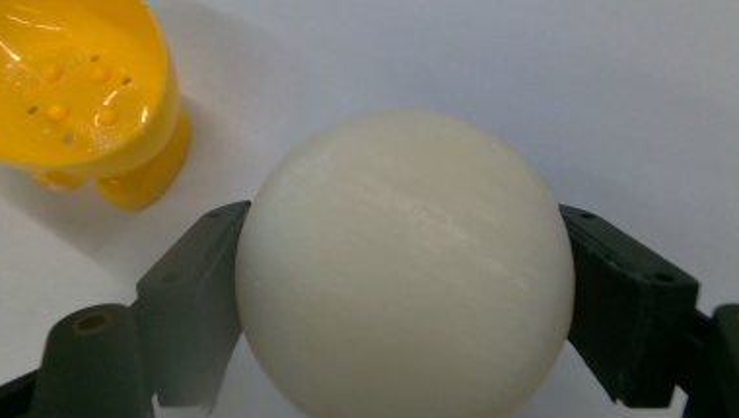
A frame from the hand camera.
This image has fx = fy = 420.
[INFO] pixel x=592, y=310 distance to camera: 7.9 cm.
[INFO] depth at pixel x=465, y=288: 6.6 cm.
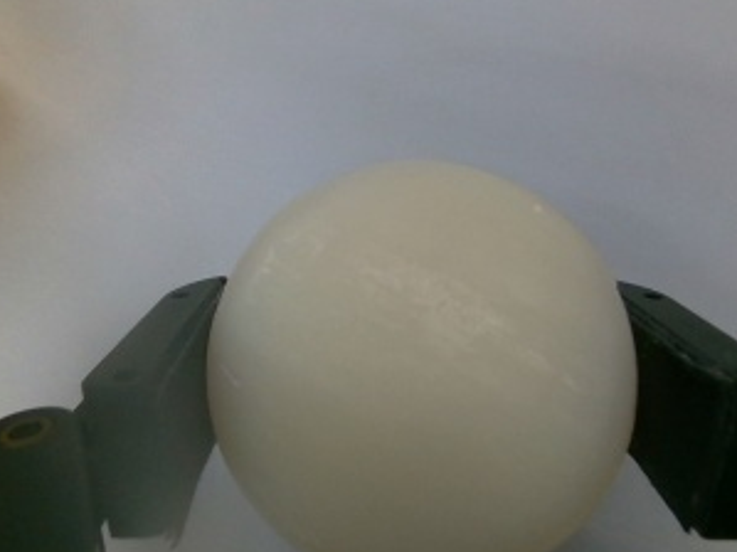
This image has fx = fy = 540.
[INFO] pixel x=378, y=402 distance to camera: 6.5 cm.
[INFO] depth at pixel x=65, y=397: 13.6 cm.
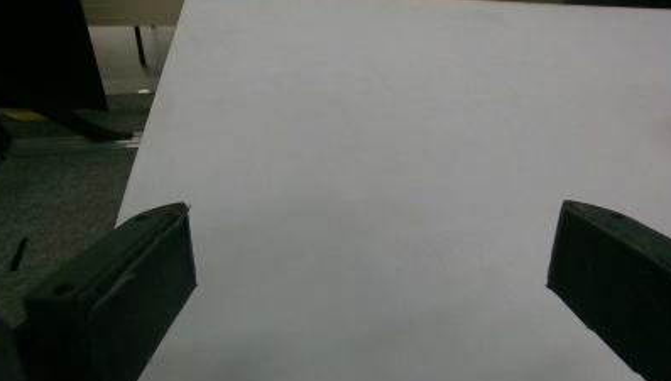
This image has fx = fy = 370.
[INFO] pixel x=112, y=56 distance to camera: 150.1 cm.
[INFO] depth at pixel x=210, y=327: 12.7 cm.
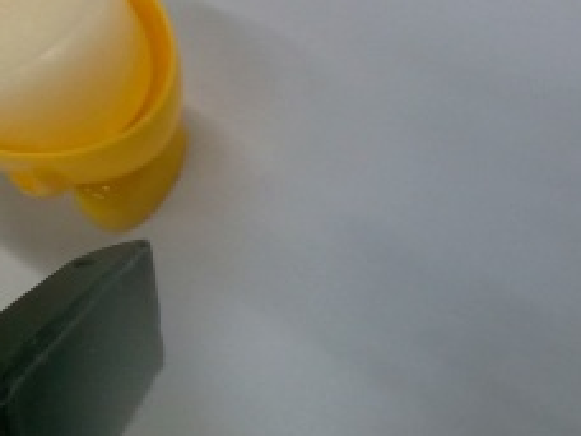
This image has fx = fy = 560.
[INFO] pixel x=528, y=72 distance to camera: 19.9 cm.
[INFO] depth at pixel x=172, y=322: 18.3 cm.
